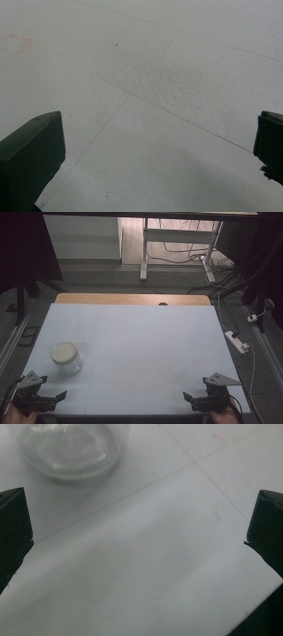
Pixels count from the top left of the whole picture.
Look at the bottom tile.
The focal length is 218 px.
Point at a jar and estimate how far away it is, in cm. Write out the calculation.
Pixel: (68, 441)
Edges: (13, 438), (127, 438)
Size in the image = 127 - 13 = 114 px
True size ~ 9.1 cm
Distance from the camera = focal length * true size / size in the image = 218 * 9.1 / 114 = 17.4 cm
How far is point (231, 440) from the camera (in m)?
0.20
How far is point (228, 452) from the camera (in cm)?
19.3
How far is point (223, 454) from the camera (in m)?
0.19
